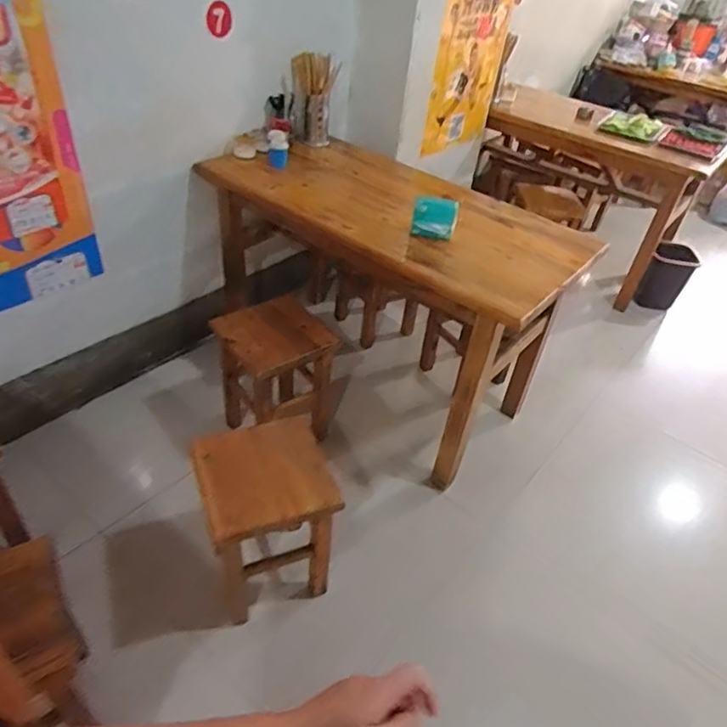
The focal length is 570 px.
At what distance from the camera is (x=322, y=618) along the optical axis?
57.27 inches

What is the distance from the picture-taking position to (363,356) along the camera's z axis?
2.194 meters

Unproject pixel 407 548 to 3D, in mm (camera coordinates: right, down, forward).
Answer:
(118, 500, 1531)

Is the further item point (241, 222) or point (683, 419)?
point (683, 419)

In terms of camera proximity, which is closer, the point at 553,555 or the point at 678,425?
the point at 553,555

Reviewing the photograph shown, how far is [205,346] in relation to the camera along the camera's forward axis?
2.140 meters

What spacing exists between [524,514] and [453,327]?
0.825 m

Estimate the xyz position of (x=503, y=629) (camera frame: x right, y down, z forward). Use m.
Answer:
(0.362, 0.690, 1.464)

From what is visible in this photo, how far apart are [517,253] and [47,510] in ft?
5.618

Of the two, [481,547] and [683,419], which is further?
[683,419]

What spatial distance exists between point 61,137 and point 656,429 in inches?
84.74

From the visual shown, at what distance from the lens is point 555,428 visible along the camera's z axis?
2.007 meters

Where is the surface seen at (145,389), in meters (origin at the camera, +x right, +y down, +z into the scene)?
(-0.765, 0.091, 1.984)

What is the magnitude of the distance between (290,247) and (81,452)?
1064 millimetres

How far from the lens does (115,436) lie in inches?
74.80

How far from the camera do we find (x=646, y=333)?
2508mm

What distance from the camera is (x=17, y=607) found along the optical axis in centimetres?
97.3

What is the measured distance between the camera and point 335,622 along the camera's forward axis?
4.773ft

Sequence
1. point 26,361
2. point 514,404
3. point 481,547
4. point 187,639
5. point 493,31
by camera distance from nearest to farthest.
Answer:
point 187,639 → point 481,547 → point 26,361 → point 514,404 → point 493,31

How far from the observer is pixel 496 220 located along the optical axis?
5.476ft

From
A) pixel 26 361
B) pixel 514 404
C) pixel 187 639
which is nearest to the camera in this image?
pixel 187 639

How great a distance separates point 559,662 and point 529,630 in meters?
0.096

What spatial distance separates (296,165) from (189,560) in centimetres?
126.7
